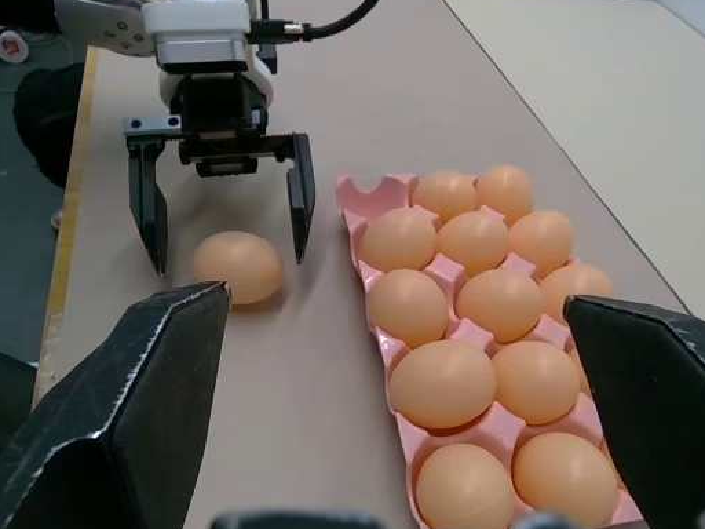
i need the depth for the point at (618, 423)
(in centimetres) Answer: Around 8.4 cm.
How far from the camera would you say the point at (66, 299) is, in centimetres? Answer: The point at (66, 299) sits about 28.1 cm away.
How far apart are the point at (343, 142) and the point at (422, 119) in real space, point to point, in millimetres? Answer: They're about 85 mm apart.
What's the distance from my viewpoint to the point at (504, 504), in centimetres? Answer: 20.3 cm or so.
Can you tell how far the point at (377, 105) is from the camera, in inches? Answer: The depth is 18.2 in.
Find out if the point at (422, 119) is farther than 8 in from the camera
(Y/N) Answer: Y.
